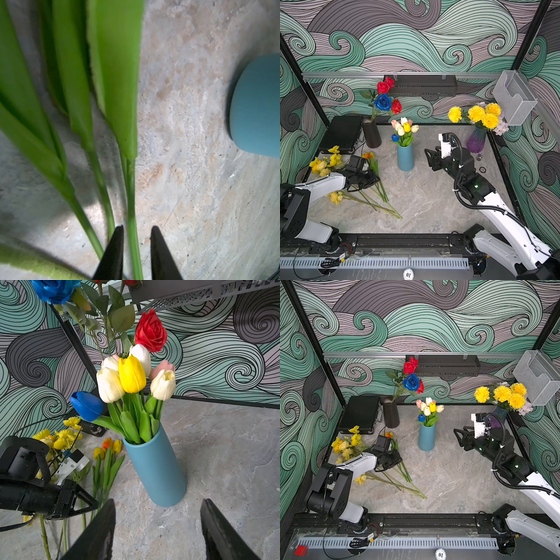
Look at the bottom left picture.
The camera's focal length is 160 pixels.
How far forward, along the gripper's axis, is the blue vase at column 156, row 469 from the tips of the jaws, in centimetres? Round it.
16 centimetres.

